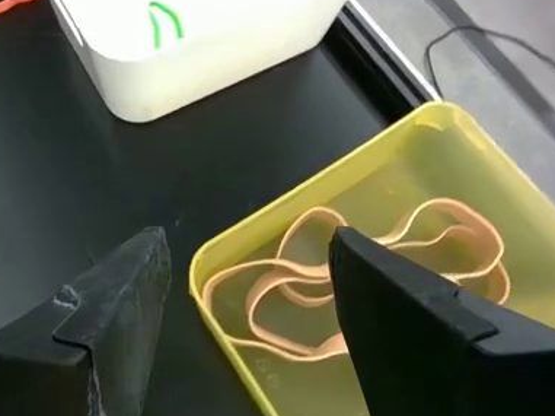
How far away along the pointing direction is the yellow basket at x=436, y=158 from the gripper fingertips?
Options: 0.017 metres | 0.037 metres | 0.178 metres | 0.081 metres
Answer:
0.178 metres
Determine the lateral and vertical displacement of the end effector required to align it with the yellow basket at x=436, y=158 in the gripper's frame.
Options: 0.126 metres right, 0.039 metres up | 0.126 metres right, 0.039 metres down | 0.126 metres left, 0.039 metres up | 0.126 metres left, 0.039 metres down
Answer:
0.126 metres right, 0.039 metres down
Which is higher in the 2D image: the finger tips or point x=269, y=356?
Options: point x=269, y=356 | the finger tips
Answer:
the finger tips
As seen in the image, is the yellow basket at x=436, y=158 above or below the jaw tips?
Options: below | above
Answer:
above
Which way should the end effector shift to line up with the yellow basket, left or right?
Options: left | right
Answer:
right
